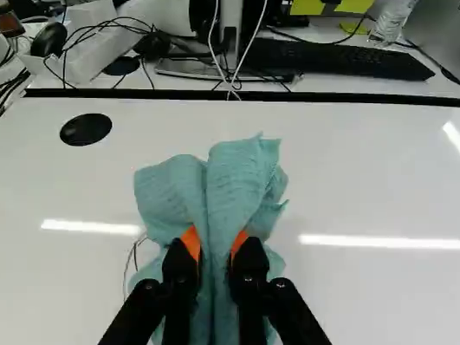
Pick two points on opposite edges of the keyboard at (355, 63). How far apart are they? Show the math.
Real size ≈ 40.7 cm
Endpoints: (247, 54), (430, 70)
Size in pixels = √((430 − 247)² + (70 − 54)²) = 184 px
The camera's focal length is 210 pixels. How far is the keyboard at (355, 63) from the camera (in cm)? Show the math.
Depth = focal length × real size ÷ size in pixels = 210 × 40.7 ÷ 184 = 46.5 cm
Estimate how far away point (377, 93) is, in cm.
42.9
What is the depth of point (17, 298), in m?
0.215
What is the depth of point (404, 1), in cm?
44.9
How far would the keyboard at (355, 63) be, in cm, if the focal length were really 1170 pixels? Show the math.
Depth = focal length × real size ÷ size in pixels = 1170 × 40.7 ÷ 184 = 258.8 cm
